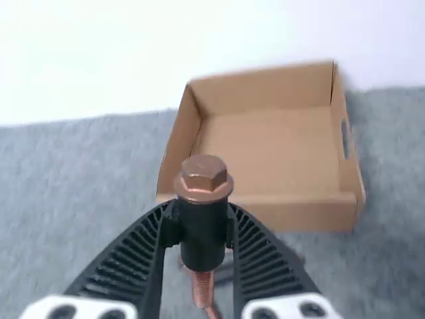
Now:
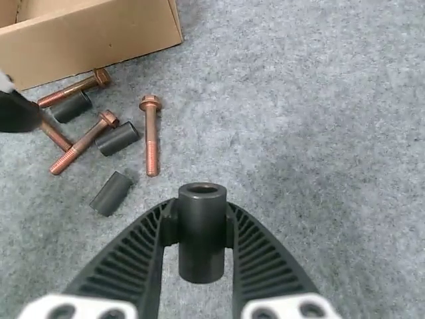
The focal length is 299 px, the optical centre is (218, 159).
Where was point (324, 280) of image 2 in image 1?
out of view
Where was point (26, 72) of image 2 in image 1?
hidden
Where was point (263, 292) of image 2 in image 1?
on the gripper
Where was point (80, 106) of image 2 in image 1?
hidden
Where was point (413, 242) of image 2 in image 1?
out of view
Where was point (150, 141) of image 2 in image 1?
out of view
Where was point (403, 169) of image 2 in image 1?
out of view
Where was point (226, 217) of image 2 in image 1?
on the gripper
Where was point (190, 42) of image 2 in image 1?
[359, 239]
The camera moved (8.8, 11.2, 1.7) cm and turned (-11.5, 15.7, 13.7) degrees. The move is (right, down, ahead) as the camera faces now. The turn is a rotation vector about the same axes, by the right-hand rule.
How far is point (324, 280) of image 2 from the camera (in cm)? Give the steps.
Same point in image 1: out of view, so can't triangulate
Estimated depth: about 20.9 cm
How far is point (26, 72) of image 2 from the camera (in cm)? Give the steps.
Same point in image 1: hidden, so can't triangulate
Estimated depth: about 29.1 cm
